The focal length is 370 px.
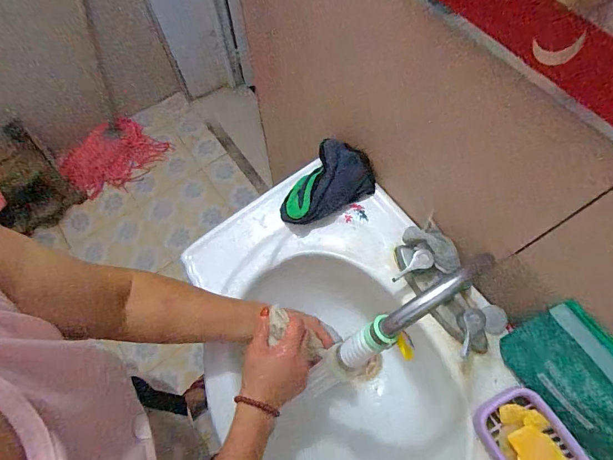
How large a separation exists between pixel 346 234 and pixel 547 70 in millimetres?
369

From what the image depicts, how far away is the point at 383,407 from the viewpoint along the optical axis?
61.3 centimetres

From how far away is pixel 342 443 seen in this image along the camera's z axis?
22.55 inches

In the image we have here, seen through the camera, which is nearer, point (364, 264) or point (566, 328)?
point (566, 328)

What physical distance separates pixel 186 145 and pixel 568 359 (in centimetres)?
152.5

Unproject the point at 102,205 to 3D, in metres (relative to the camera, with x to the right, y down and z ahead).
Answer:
(-0.818, -0.099, 1.476)

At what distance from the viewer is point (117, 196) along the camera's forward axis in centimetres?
149.8

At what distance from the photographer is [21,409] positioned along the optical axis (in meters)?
0.225

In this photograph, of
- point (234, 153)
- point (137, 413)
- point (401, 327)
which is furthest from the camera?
point (234, 153)

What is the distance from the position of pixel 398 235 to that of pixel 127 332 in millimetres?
405

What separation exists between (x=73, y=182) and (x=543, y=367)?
1.627m

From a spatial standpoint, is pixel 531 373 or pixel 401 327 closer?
pixel 401 327

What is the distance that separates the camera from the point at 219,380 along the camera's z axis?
590mm

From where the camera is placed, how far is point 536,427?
1.493 feet

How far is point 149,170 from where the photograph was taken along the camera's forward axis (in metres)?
1.557

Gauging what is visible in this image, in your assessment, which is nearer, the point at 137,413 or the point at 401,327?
the point at 401,327

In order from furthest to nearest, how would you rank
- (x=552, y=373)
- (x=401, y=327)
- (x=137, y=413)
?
(x=552, y=373)
(x=137, y=413)
(x=401, y=327)

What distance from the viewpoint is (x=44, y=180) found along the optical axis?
1.382 metres

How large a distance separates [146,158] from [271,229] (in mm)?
1183

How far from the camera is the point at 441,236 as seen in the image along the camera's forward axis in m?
0.536

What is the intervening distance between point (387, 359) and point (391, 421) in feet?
0.358

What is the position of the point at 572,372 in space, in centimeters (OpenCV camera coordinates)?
(31.1, 16.7, 43.2)

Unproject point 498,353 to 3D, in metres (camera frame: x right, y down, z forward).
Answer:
(0.265, 0.171, 0.508)
